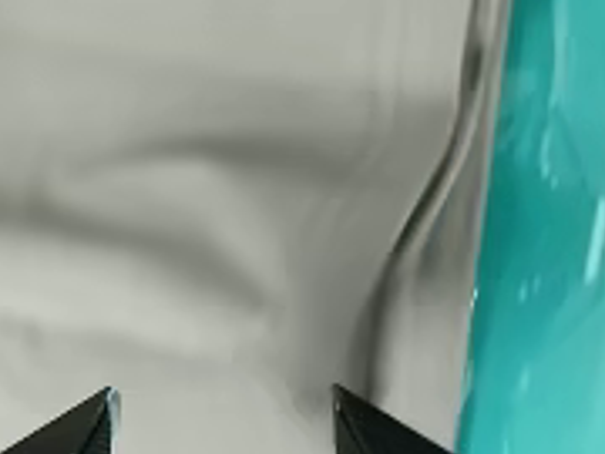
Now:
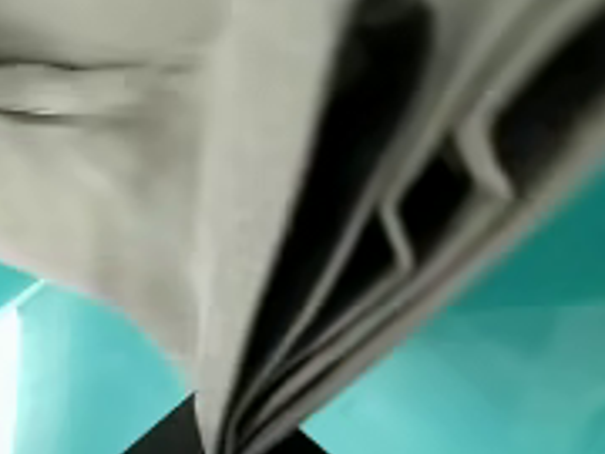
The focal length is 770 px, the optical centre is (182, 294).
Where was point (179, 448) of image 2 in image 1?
on the gripper
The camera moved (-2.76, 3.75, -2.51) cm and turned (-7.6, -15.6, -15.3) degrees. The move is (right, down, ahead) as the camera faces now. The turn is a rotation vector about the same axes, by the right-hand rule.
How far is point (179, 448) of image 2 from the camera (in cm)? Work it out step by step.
In image 1: it moves with the camera, so can't triangulate
Depth by eye ≈ 13.3 cm
